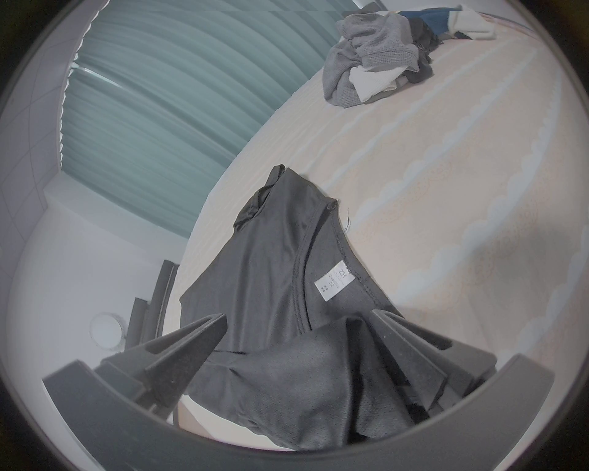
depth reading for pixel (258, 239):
10.1 inches
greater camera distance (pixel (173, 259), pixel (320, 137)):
pixel (173, 259)
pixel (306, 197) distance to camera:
7.9 inches
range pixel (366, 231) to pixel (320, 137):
8.9 inches
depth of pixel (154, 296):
60.7 inches
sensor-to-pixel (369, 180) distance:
6.0 inches
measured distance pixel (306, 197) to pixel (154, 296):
94.2 inches
